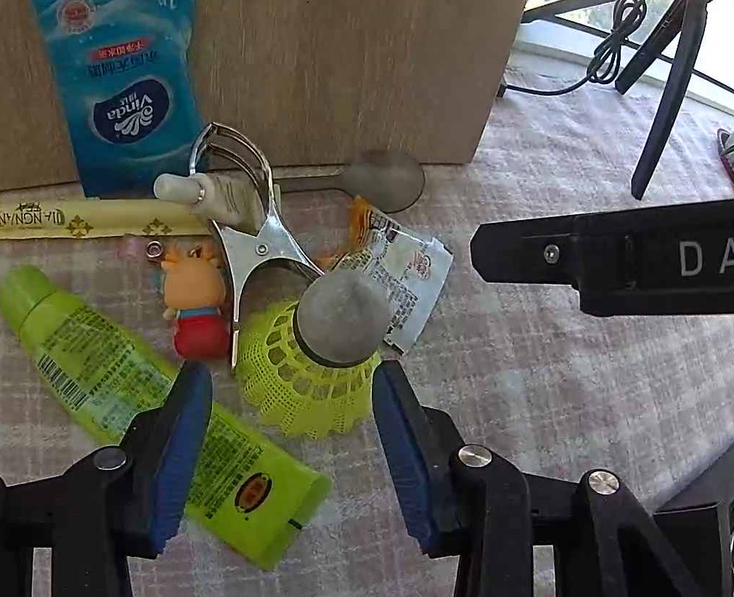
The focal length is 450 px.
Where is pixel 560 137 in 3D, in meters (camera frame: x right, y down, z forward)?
(0.146, -0.112, 0.293)

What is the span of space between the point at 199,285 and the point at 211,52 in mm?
96

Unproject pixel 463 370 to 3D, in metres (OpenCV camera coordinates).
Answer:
(0.044, 0.033, 0.199)

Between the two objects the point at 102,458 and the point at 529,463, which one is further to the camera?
the point at 529,463

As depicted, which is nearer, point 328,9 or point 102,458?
point 102,458

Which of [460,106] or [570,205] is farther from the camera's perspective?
[570,205]

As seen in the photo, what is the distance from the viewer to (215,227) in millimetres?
167

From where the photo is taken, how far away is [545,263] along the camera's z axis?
0.115 meters

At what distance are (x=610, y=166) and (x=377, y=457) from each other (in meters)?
0.275

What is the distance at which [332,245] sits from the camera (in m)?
0.208

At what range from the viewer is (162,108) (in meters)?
0.165

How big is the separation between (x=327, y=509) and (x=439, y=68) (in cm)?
19.9

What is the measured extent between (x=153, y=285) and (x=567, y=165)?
271 mm

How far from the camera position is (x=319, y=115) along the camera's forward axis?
0.198m

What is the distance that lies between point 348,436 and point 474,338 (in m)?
0.075

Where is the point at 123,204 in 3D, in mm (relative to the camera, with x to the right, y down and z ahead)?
(-110, -42, 178)

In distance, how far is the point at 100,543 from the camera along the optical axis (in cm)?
5.3

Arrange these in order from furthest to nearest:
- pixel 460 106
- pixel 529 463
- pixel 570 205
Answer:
pixel 570 205
pixel 460 106
pixel 529 463

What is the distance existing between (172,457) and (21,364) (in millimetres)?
123

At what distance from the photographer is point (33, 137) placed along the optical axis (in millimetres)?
153

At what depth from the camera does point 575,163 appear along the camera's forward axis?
287 mm

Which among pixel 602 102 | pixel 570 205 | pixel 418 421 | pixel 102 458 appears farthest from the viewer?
pixel 602 102

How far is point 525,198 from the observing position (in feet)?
0.838
